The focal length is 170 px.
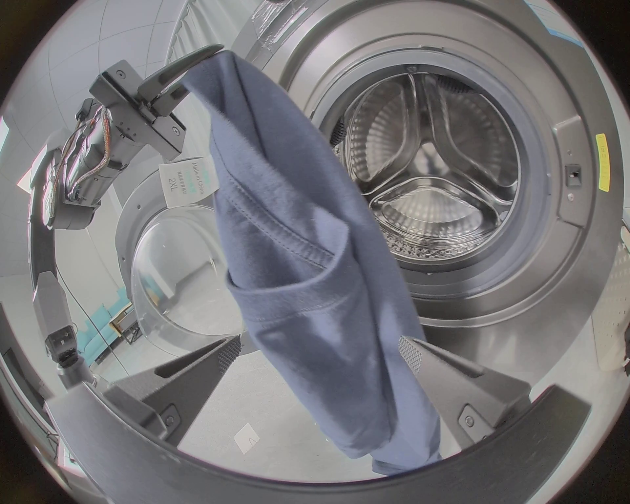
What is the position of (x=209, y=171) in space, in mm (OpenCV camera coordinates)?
(-62, -47, 85)

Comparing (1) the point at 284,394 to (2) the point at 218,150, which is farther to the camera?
(1) the point at 284,394

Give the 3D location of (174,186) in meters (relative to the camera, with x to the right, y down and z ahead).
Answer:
(-0.078, -0.036, 0.073)

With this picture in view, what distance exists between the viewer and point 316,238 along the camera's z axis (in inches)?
3.70

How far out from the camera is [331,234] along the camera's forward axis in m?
0.092

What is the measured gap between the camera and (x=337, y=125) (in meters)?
0.223

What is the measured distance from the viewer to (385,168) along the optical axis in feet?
1.444

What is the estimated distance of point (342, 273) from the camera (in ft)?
0.300

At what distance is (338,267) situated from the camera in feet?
0.292

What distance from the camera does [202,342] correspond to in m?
0.318

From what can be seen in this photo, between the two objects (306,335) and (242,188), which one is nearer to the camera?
(242,188)

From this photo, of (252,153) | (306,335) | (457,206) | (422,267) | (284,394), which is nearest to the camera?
(252,153)

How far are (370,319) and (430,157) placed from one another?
0.430 m

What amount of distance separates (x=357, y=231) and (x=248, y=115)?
103 mm

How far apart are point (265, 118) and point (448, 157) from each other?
43.1 centimetres

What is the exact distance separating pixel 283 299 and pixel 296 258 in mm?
24

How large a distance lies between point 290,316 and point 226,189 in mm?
81

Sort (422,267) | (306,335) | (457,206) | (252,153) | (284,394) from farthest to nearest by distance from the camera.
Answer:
1. (284,394)
2. (457,206)
3. (422,267)
4. (306,335)
5. (252,153)

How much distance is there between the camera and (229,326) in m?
0.348

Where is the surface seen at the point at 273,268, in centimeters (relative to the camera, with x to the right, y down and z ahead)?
(-2.4, 0.9, 9.5)

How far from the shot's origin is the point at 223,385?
22.19 inches

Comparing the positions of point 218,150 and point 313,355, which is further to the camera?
point 313,355

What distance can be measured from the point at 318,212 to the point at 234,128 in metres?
0.066
